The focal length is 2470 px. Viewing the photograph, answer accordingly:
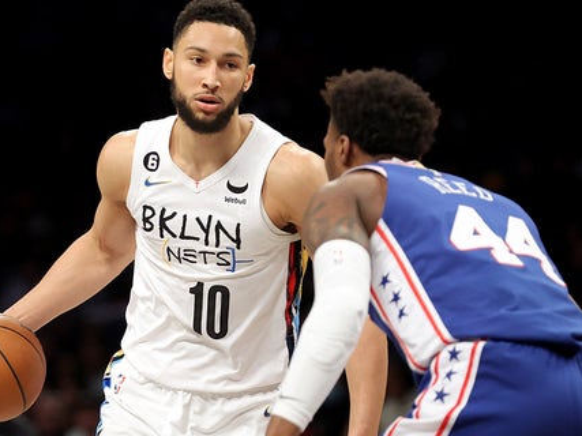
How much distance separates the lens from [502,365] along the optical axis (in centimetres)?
592

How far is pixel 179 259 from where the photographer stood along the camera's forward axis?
859 cm

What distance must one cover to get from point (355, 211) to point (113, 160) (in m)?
2.97

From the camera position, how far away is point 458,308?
6.05 m

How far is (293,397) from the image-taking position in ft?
19.6

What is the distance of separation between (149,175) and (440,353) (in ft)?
9.66

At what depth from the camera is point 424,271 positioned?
6.13 m

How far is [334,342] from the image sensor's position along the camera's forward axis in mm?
5935

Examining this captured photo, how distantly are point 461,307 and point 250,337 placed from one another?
258 centimetres

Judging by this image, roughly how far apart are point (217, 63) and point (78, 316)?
1097 centimetres

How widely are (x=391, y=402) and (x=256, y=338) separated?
7341 millimetres

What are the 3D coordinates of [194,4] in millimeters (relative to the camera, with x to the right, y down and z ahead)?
(-345, -760, 8793)

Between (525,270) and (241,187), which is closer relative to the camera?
(525,270)

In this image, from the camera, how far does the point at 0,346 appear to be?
28.5 feet

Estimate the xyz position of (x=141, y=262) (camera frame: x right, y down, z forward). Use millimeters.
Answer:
(-542, 160, 8931)

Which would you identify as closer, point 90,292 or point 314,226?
point 314,226

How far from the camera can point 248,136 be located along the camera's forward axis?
880 centimetres

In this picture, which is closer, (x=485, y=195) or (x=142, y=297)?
(x=485, y=195)

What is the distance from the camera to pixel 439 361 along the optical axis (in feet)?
19.9

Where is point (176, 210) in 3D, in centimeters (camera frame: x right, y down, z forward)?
(-40, -3, 864)

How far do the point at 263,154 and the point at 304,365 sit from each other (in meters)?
2.78
